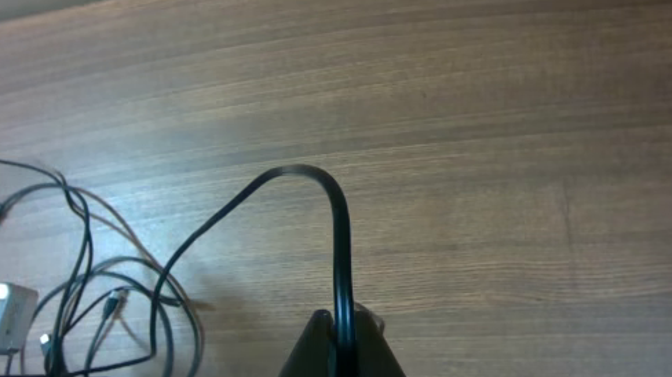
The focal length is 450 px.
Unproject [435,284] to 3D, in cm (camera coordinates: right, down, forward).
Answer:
(8.7, 8.3, 39.2)

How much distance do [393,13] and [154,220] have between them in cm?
32.4

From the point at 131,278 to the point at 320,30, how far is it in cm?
31.7

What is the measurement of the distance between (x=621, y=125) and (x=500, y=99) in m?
0.11

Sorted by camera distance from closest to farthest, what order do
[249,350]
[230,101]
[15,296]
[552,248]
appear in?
1. [15,296]
2. [552,248]
3. [249,350]
4. [230,101]

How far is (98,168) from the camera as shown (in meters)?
0.48

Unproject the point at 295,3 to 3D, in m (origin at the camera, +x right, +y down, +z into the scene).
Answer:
(-0.044, -0.203, 0.481)

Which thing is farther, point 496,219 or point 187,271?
point 187,271

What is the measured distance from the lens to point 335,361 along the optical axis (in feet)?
0.28

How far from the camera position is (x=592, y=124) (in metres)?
0.39

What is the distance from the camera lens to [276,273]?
0.42m

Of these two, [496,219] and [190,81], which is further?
[190,81]

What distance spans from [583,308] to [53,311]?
49.6 centimetres

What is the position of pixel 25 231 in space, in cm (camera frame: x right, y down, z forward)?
(-33.3, 4.6, 48.4)

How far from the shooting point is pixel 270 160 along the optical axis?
1.463ft

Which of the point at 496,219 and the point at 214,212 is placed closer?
the point at 496,219

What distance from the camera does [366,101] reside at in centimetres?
44.0

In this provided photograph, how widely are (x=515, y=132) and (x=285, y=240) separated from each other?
236mm

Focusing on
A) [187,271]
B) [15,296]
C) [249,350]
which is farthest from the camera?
[187,271]

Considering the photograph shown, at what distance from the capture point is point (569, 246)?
1.236 feet

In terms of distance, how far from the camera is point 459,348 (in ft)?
1.24

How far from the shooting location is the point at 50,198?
1.596 ft

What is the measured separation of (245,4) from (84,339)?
0.38 m
